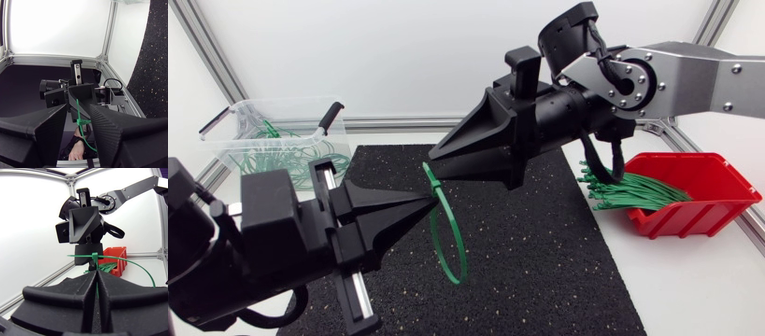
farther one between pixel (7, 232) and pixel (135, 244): pixel (135, 244)
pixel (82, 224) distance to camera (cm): 16
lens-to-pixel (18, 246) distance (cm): 54
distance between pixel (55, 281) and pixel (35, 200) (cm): 56
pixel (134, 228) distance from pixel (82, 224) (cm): 68
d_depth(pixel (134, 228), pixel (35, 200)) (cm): 10
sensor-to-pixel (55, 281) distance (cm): 69
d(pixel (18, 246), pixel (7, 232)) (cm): 11
